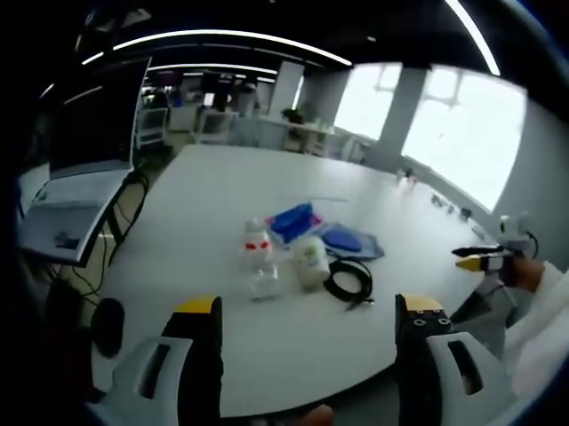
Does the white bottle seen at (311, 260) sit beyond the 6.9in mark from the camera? yes
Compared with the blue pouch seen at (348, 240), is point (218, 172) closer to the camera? no
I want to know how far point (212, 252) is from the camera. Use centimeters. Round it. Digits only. 35
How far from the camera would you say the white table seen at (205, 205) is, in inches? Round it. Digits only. 19
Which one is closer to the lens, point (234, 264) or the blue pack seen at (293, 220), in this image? point (234, 264)
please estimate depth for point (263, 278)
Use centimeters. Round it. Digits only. 34
